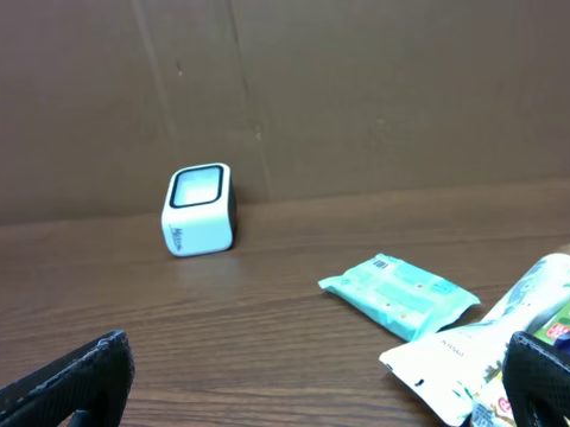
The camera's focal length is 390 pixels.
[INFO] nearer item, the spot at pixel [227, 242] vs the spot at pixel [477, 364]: The spot at pixel [477, 364].
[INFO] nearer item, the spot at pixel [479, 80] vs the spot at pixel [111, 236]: The spot at pixel [479, 80].
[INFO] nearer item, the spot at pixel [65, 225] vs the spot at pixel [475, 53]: The spot at pixel [475, 53].
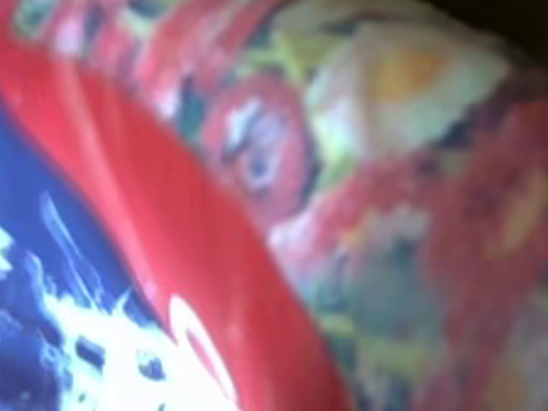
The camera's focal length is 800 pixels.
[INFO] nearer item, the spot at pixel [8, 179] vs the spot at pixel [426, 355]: The spot at pixel [426, 355].
